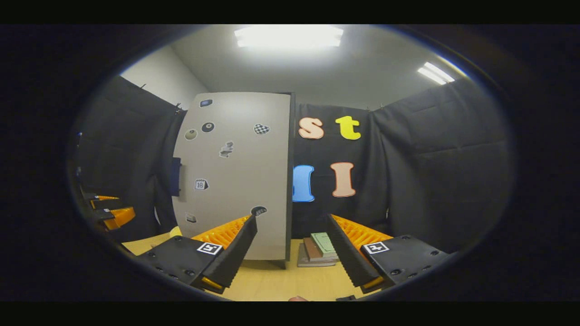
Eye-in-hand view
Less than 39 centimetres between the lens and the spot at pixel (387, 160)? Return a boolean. false
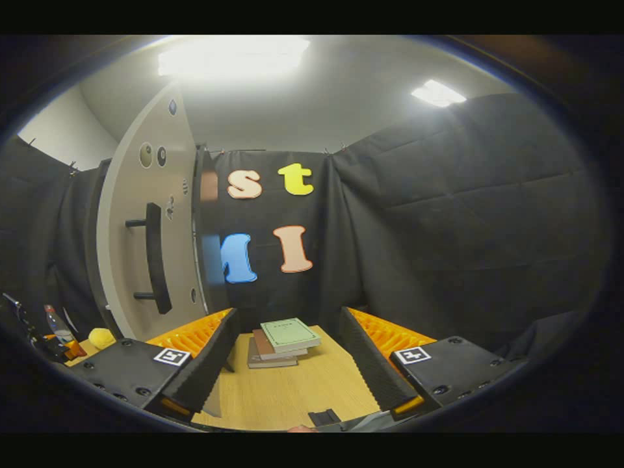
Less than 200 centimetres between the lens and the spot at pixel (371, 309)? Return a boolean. true
